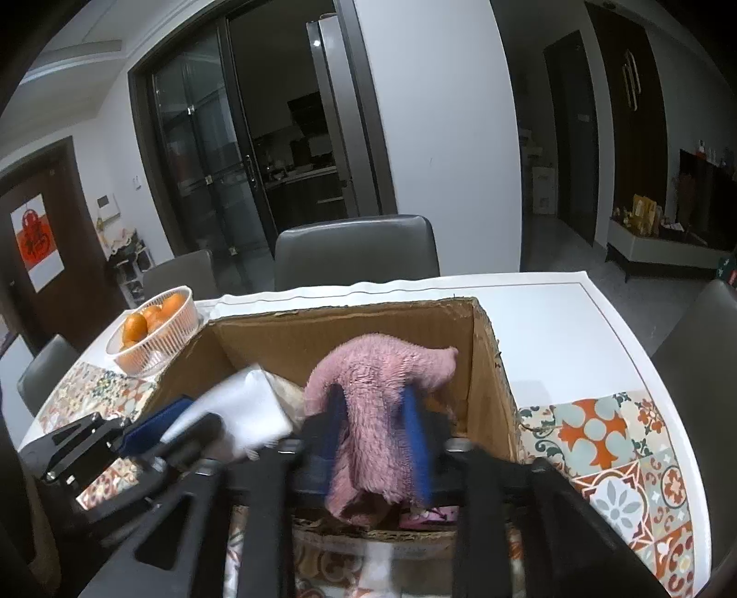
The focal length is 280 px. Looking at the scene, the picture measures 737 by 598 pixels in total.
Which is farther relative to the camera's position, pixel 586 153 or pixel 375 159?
pixel 586 153

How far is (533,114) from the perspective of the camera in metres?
2.233

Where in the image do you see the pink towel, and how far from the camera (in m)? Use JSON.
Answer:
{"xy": [373, 396], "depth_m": 0.120}

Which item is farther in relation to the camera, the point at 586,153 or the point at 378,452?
the point at 586,153

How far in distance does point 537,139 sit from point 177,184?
3536mm

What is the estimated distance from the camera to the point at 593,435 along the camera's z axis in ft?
0.677

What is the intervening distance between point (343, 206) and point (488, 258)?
2.246m

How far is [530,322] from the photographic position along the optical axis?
0.366 meters

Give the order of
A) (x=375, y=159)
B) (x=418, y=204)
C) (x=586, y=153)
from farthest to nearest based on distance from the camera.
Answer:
(x=586, y=153) > (x=418, y=204) > (x=375, y=159)

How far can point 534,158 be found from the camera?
8.295 ft

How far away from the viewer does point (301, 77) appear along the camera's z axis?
234.7cm

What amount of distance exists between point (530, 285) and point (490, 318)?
4.94 inches

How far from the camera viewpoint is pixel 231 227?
5.127 ft

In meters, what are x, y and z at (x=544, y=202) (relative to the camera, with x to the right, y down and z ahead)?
(1.960, -1.309, 2.630)

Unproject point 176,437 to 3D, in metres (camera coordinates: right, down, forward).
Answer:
(-0.092, 0.056, 0.101)

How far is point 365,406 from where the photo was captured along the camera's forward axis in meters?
0.117

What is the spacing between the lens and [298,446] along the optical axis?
80 millimetres

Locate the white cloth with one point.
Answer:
(240, 410)

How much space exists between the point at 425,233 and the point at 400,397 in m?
0.445
